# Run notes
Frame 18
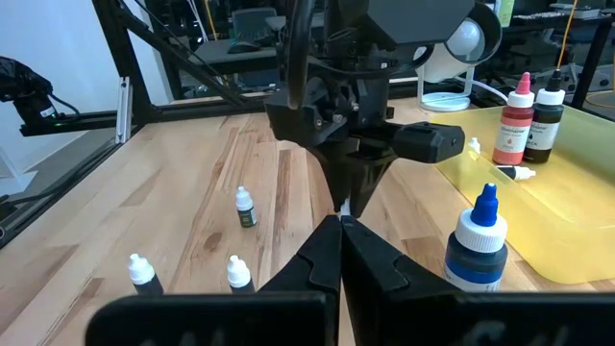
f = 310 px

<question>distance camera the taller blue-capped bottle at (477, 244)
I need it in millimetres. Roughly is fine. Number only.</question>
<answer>182</answer>
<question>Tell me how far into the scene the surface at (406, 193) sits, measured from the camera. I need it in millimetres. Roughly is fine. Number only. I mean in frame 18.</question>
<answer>389</answer>
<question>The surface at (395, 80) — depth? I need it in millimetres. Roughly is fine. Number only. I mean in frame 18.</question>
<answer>778</answer>
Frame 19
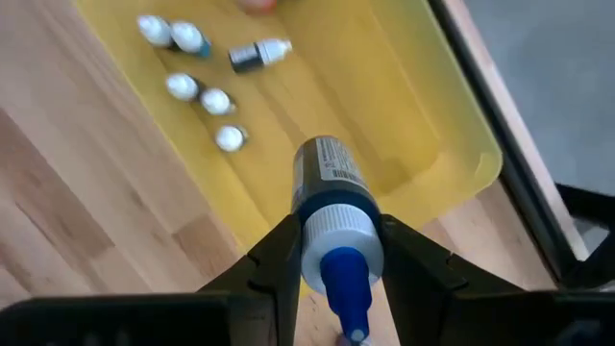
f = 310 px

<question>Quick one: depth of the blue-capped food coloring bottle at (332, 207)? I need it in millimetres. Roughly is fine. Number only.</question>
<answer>107</answer>
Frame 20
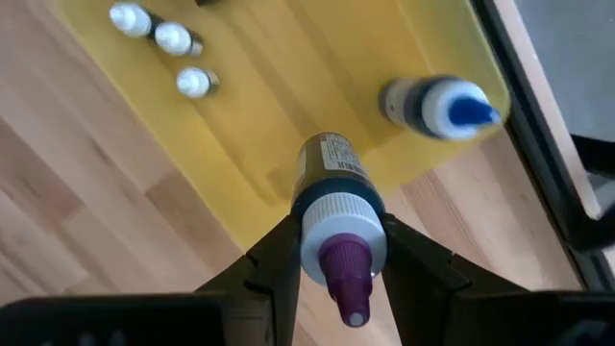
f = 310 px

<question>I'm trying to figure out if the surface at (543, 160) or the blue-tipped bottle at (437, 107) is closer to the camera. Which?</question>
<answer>blue-tipped bottle at (437, 107)</answer>
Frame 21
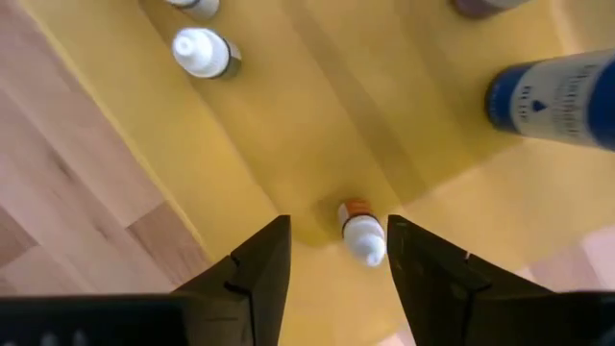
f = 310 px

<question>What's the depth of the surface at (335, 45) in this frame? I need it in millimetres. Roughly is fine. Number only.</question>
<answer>152</answer>
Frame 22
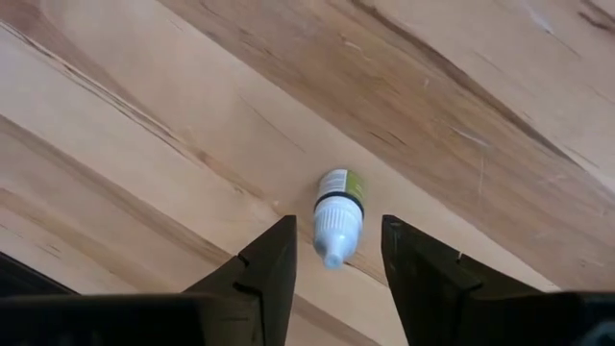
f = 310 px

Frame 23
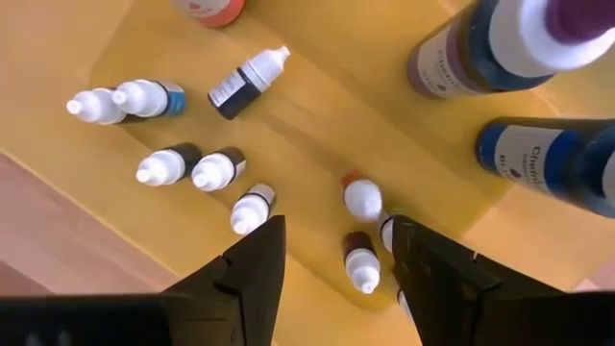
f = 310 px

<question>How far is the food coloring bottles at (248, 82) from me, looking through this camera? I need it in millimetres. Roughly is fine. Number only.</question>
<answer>162</answer>
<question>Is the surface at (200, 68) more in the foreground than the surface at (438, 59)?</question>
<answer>No.</answer>
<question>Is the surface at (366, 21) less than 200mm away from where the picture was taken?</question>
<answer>Yes.</answer>
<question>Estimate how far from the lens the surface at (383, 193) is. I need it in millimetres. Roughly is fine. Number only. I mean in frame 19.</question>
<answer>282</answer>
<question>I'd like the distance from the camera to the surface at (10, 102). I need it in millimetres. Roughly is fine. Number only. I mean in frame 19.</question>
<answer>253</answer>
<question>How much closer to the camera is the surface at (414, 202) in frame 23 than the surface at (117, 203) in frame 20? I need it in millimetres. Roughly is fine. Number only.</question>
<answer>75</answer>
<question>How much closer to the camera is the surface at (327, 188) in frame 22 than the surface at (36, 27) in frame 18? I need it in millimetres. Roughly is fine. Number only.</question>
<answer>1816</answer>
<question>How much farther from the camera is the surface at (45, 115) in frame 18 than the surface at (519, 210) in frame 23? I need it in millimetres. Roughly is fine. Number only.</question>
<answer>546</answer>
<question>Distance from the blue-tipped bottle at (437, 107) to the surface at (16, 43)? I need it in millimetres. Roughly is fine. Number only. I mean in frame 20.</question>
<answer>292</answer>
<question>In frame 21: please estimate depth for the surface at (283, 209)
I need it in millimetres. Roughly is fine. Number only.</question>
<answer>171</answer>
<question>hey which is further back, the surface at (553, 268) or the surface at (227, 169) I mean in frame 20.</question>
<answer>surface at (553, 268)</answer>
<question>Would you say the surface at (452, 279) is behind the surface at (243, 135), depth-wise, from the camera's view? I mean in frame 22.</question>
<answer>No.</answer>
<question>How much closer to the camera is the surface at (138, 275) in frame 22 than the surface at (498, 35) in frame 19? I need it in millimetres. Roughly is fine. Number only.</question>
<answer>866</answer>
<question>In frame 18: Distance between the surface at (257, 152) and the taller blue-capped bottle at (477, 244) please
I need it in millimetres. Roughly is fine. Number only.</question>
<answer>408</answer>
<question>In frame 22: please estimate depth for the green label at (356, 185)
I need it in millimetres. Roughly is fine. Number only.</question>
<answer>128</answer>
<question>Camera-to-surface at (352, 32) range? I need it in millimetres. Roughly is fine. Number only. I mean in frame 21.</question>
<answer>151</answer>
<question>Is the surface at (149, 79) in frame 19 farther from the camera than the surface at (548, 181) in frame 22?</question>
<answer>Yes.</answer>
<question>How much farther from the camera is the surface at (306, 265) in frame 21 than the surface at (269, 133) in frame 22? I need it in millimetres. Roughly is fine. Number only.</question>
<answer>50</answer>
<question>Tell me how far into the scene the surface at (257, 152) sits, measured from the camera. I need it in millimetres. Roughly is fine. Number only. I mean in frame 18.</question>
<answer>536</answer>
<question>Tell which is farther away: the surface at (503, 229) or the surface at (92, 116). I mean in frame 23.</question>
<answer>surface at (503, 229)</answer>
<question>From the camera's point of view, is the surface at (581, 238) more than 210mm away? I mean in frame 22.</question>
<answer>No.</answer>
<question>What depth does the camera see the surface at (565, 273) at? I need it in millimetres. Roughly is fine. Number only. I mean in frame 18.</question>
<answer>245</answer>
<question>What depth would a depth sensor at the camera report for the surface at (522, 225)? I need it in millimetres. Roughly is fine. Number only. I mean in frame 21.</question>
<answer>177</answer>
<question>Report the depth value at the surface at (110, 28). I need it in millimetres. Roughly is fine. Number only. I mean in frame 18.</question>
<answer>632</answer>
